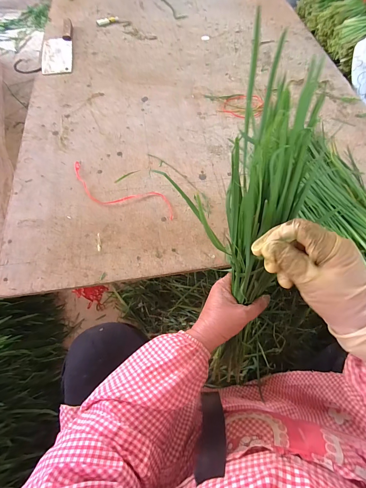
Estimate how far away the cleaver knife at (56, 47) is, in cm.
80.5
